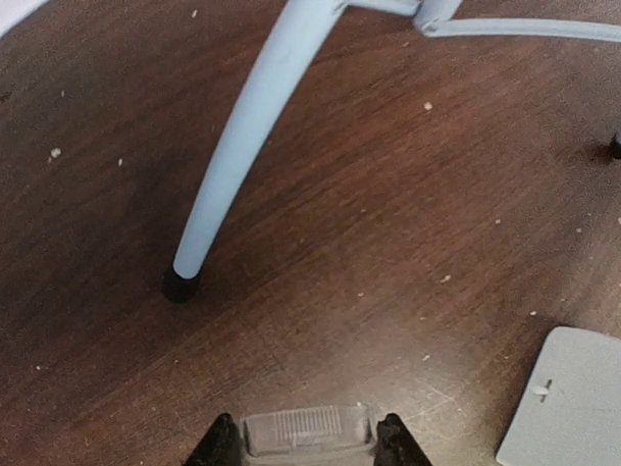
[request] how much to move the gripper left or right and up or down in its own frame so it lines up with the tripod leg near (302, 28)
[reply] left: 2 millimeters; up: 108 millimeters
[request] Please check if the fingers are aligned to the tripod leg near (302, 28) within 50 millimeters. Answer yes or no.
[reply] no
